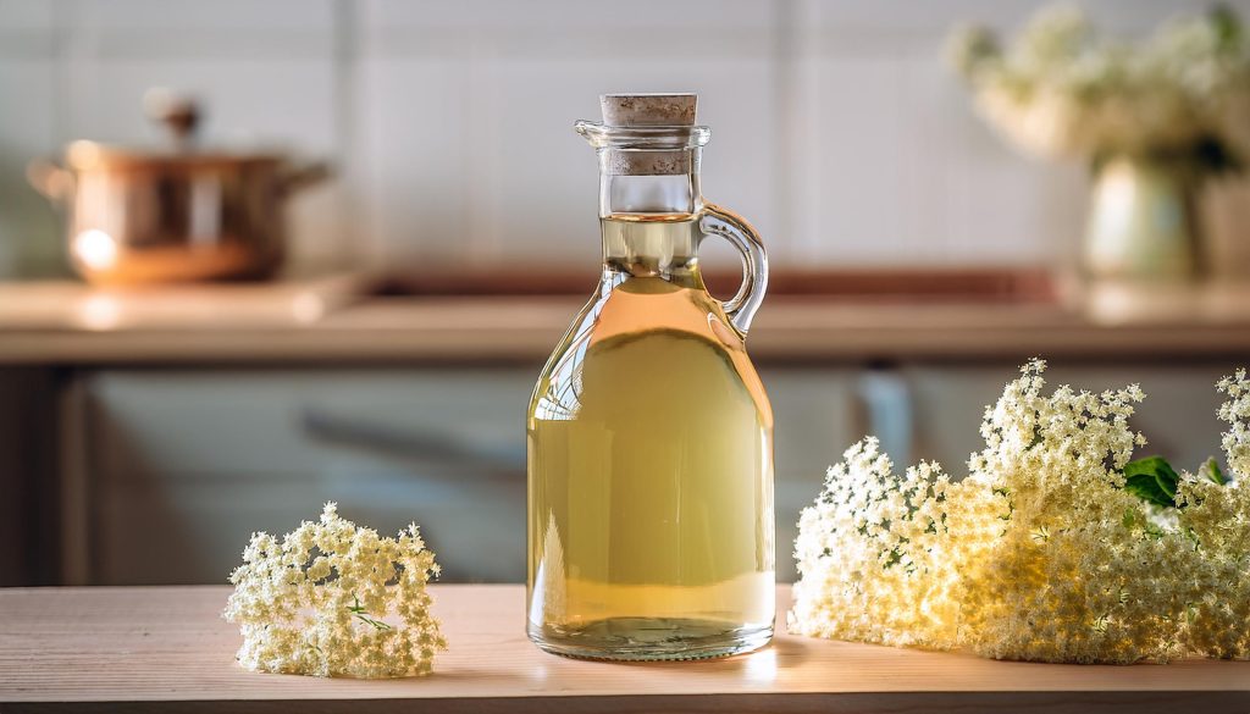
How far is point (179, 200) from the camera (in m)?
2.729
